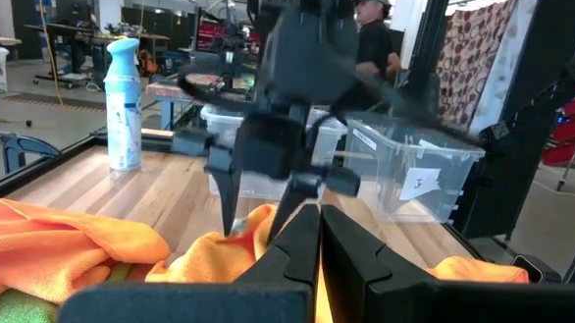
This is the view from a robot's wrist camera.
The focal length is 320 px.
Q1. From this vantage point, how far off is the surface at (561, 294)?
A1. approximately 0.04 m

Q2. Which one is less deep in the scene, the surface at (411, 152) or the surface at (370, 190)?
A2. the surface at (411, 152)

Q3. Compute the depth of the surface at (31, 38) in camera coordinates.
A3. approximately 4.70 m

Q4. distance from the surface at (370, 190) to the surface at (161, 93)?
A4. approximately 1.45 m

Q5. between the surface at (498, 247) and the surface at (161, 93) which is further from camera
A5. the surface at (498, 247)

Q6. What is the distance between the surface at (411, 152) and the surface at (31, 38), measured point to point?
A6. approximately 6.04 m

